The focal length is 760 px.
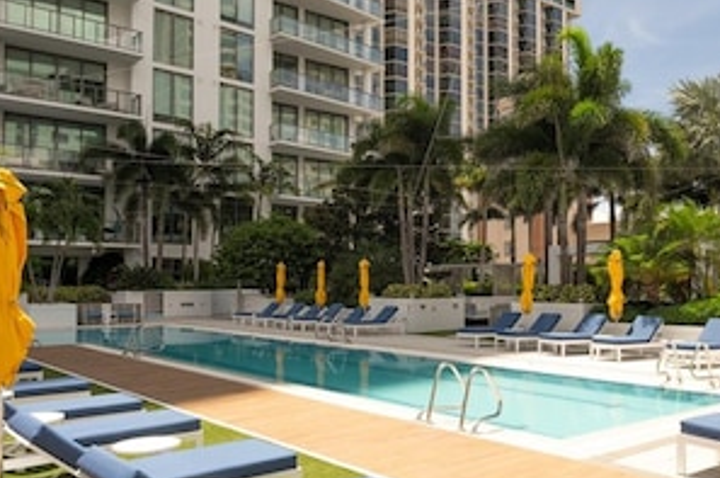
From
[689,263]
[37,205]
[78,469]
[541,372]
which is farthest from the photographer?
[37,205]

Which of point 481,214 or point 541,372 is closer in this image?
point 541,372

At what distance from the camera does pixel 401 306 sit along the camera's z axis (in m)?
23.0

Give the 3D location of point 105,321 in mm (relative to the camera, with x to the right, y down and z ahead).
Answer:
(-8768, 2864, 26565)

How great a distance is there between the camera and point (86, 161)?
104 ft

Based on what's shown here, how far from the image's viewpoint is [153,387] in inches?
483

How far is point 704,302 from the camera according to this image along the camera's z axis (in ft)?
59.0

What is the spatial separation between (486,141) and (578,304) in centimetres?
651

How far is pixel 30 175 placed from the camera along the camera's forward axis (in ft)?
103

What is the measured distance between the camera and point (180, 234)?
116ft

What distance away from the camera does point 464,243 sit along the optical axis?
45.6 meters

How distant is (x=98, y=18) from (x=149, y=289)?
39.8 feet

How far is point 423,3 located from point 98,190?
5313 centimetres

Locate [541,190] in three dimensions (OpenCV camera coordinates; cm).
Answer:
(562, -148, 2330)

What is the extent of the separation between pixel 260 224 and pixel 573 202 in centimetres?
1310

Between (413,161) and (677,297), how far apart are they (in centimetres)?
1169

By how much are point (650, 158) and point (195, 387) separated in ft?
56.3

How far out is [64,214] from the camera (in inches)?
1137

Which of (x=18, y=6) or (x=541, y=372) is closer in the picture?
(x=541, y=372)

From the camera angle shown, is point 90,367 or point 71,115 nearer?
point 90,367

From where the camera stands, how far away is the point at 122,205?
3201 centimetres

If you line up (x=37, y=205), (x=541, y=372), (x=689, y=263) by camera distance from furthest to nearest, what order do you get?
(x=37, y=205), (x=689, y=263), (x=541, y=372)

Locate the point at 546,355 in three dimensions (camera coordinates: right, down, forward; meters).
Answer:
(4.20, 2.62, 16.89)
